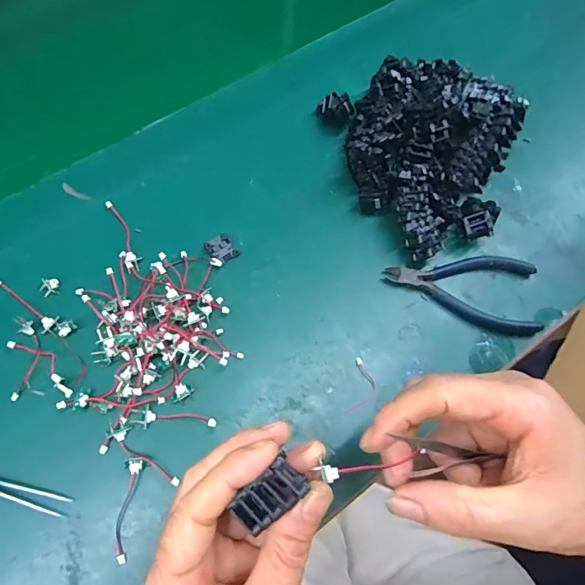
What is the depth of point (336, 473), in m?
0.213
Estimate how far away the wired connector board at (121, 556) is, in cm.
28.0
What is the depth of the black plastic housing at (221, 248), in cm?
35.3
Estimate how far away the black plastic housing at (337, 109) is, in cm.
39.2
